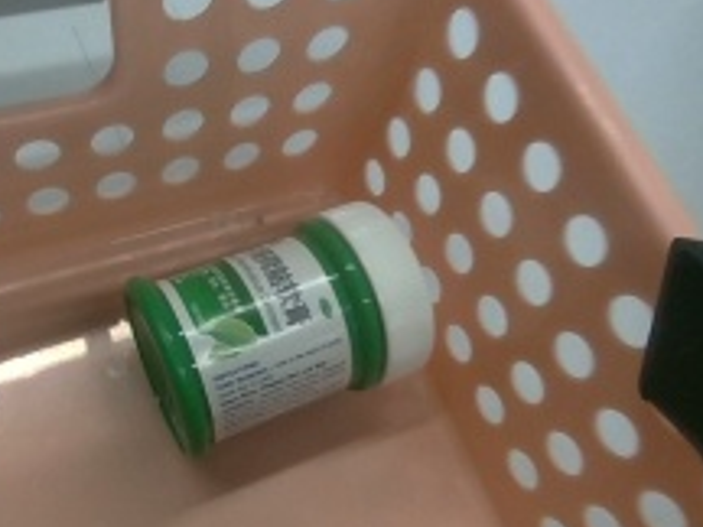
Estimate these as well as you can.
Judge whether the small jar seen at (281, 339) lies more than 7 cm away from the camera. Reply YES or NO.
YES
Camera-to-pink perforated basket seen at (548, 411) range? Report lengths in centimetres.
The camera is 14.0 cm from the pink perforated basket seen at (548, 411).
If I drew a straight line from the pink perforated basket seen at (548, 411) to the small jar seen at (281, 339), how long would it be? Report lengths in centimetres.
My estimate is 5.4 cm.
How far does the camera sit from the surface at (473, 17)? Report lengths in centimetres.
The depth is 13.3 cm.
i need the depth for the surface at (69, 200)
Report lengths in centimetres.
Roughly 15.0 cm.
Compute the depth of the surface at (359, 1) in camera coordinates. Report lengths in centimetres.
Looks like 14.0 cm.
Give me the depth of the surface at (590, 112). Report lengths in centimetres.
About 11.7 cm.
